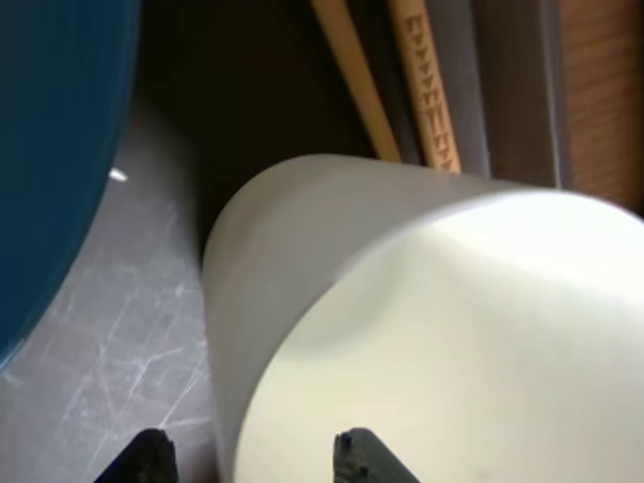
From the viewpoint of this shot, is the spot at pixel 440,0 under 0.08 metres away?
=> no
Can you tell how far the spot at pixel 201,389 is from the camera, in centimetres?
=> approx. 17.1 centimetres
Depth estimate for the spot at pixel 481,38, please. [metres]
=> approx. 0.166 metres
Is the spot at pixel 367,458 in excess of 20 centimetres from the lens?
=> no
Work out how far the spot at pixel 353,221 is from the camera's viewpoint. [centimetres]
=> approx. 8.7 centimetres
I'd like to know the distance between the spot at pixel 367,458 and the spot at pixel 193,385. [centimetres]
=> approx. 9.6 centimetres
